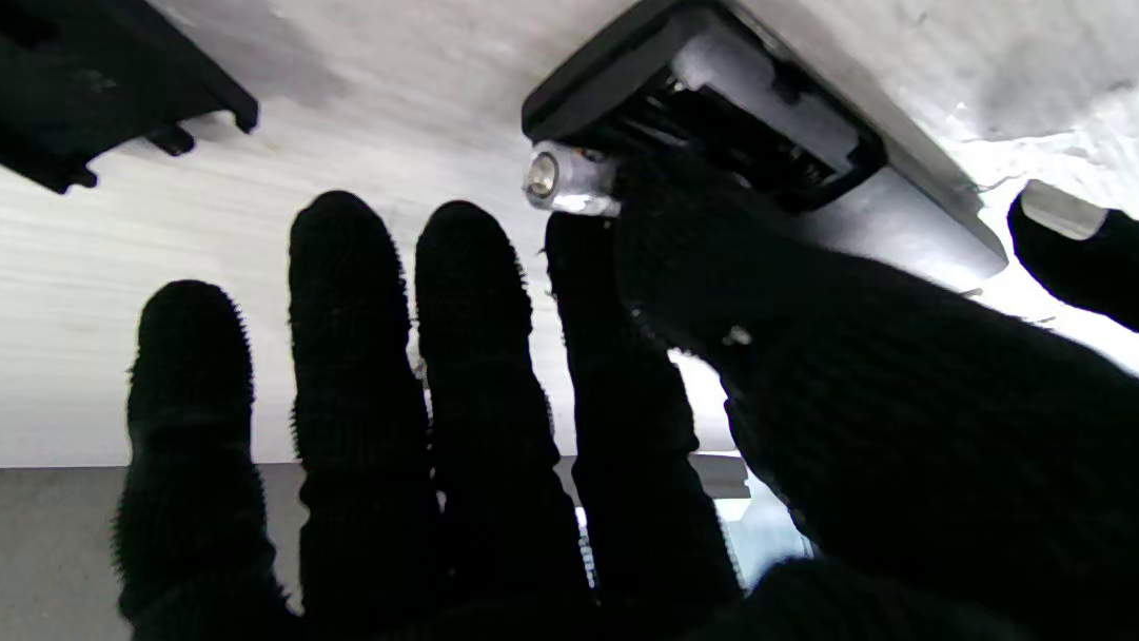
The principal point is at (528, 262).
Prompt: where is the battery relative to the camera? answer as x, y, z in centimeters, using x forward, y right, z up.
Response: (8.9, 0.5, 1.3)

